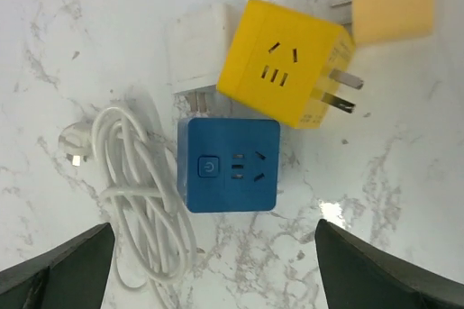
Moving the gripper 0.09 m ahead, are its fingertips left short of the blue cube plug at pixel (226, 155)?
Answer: No
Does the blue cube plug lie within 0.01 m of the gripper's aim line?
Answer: No
